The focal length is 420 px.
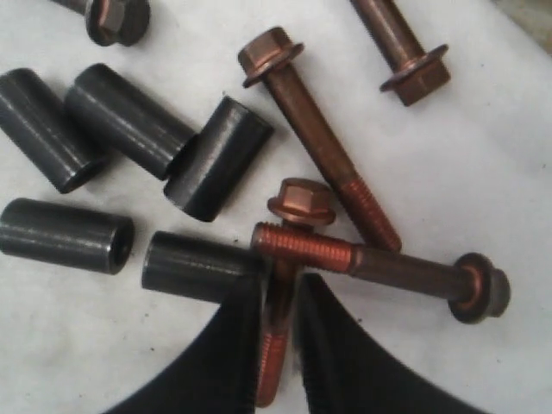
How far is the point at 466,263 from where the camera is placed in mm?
125

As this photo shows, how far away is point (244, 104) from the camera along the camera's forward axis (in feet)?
0.416

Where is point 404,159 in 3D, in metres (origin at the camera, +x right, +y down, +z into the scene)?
(0.038, -0.009, 0.128)

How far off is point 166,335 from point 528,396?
4.67 inches

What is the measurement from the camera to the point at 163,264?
4.75 inches

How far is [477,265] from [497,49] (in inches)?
2.44

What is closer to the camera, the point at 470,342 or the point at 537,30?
the point at 537,30

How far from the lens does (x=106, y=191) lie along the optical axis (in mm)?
132

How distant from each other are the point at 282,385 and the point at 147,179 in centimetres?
8.0

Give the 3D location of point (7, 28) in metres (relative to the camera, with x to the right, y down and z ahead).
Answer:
(-0.080, -0.047, 0.126)

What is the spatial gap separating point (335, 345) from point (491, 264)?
6.4 cm

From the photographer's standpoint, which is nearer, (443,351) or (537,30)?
(537,30)

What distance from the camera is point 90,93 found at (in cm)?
11.2

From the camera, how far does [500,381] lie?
137 millimetres

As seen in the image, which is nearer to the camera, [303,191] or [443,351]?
[303,191]

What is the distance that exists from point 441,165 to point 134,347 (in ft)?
0.372

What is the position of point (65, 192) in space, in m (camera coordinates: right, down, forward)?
(-0.061, 0.001, 0.122)

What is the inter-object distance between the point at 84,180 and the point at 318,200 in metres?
0.069

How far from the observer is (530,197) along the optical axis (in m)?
0.128

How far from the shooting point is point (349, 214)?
12.4 centimetres

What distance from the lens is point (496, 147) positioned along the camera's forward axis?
0.414 ft
